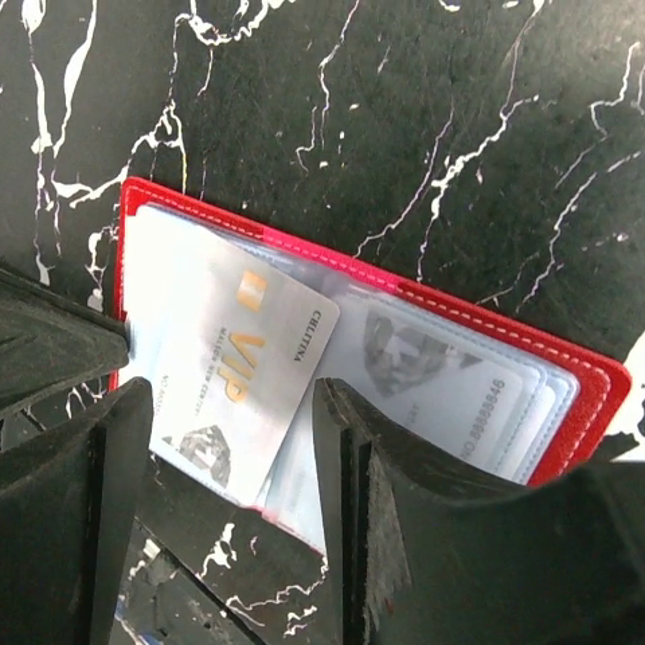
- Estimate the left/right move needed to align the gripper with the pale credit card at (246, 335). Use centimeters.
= 0.4 to the right
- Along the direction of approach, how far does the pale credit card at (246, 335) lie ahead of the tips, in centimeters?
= 2.1
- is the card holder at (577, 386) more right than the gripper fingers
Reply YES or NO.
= YES
